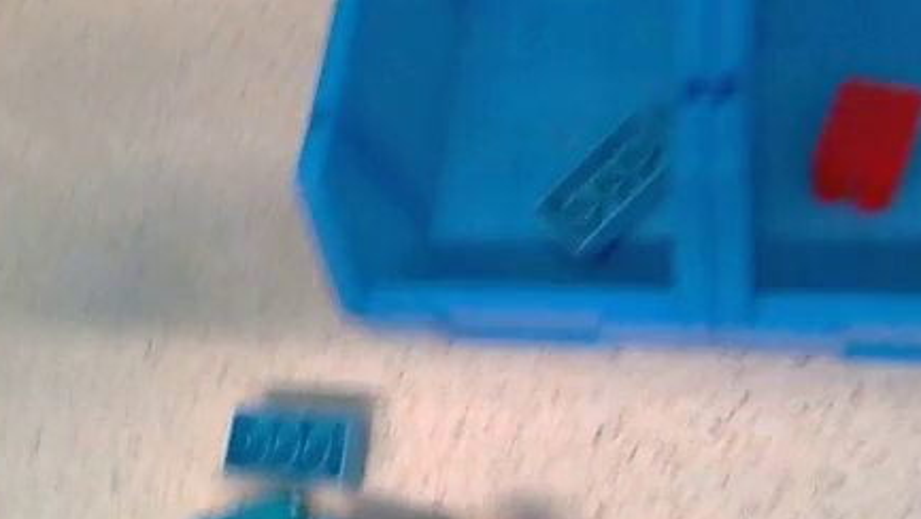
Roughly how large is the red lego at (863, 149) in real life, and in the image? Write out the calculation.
Physical span ≈ 4.7 cm
Opposite edges: (848, 198), (884, 84)
Span in the image = √((884 − 848)² + (198 − 84)²) = 120 px
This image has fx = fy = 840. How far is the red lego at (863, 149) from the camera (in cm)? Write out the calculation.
Depth = focal length × physical span ÷ span in the image = 840 × 4.7 ÷ 120 = 32.9 cm
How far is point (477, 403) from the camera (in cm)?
38.2
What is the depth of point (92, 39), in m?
0.597
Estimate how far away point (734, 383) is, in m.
0.342
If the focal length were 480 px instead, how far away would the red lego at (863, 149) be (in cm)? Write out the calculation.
Depth = focal length × physical span ÷ span in the image = 480 × 4.7 ÷ 120 = 18.8 cm
